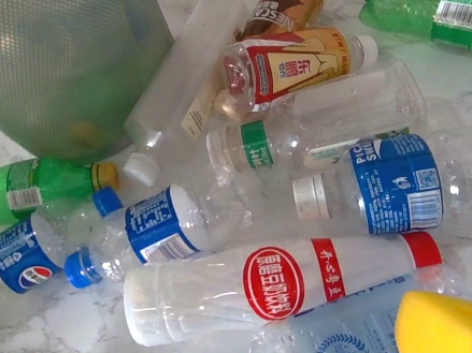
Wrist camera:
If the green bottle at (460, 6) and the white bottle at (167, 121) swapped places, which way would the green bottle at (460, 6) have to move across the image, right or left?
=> left
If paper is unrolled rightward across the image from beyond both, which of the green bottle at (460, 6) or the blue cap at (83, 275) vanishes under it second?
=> the green bottle
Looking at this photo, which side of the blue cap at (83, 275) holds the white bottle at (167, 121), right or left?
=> right
